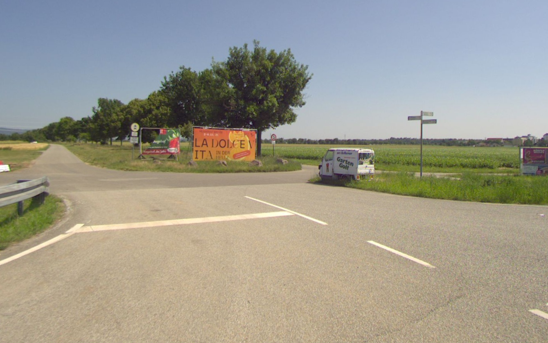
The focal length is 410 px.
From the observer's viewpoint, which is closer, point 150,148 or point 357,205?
point 357,205

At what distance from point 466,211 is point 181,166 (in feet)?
71.5

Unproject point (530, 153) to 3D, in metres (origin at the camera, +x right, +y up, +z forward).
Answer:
(14.51, 1.00, 22.66)

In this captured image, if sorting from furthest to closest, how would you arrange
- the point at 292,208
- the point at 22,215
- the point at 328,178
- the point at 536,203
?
1. the point at 328,178
2. the point at 536,203
3. the point at 292,208
4. the point at 22,215

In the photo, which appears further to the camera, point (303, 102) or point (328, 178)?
point (303, 102)

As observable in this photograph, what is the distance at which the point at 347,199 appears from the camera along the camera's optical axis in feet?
38.9

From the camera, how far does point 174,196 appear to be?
12.2 metres

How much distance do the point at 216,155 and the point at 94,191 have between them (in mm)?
18697

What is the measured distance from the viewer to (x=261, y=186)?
50.8ft

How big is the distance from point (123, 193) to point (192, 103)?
4733 centimetres

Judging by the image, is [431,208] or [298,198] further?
[298,198]

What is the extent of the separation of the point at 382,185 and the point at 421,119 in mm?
6471

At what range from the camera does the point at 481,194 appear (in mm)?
12353

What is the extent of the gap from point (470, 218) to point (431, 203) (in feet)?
8.26

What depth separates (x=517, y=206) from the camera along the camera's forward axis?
35.6ft

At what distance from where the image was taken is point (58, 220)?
8029mm

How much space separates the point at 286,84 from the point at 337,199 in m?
28.3

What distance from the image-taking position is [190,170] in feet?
91.4

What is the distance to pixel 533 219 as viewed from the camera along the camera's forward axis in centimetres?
870

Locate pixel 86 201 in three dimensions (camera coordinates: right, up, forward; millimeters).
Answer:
(-4833, -739, 10640)

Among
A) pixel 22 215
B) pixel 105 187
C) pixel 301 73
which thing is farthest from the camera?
pixel 301 73

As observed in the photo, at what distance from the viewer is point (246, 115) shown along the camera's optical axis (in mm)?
39809

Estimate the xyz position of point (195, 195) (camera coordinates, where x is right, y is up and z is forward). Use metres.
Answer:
(-2.38, -0.68, 12.35)
